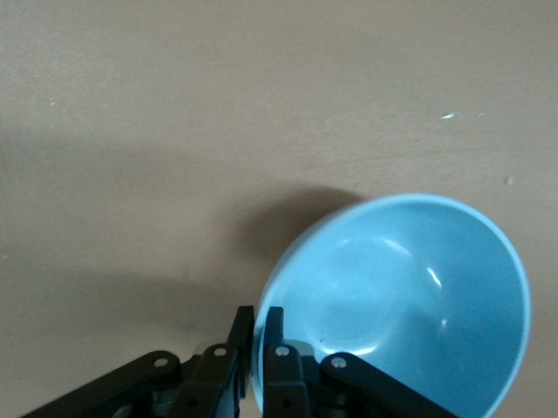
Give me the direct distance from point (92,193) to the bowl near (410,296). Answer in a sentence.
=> My estimate is 6.8 in.
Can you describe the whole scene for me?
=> A glossy light blue bowl sits towards the lower right on a plain beige-brown surface, with a soft shadow beside it. The black fingers of a gripper reach in from the bottom edge, one on each side of the bowl's rim. The rest of the surface is mostly bare, apart from a few tiny specks.
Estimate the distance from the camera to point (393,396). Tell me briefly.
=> 3.7 in from the camera.
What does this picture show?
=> A black robotic gripper is at the rim of a shiny light blue bowl on a plain beige-brown surface.
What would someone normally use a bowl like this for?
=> It is normally used for holding or serving food.
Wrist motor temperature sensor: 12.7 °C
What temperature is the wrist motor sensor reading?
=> The wrist motor sensor reads 12.7 °C.
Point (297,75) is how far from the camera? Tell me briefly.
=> About 6.7 in from the camera.
